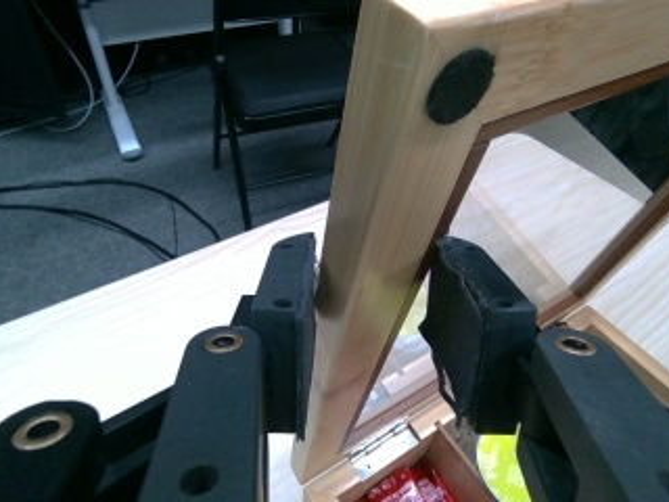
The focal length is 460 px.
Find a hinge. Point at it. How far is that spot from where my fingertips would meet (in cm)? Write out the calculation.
Where the fingertips would meet: at (375, 281), depth ≈ 11.4 cm
Hinge: at (381, 448), depth ≈ 23.9 cm
Ahead = object depth − fingertip depth = 23.9 − 11.4 = 12.5 cm
Right of the fingertips ≈ 1.4 cm
Down from the fingertips ≈ 9.7 cm
Straight-line distance = √(ahead² + right² + down²) = √(12.5² + 1.4² + 9.7²) = 15.9 cm
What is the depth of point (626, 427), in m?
0.054
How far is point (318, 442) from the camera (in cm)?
18.8
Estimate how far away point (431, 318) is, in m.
0.104
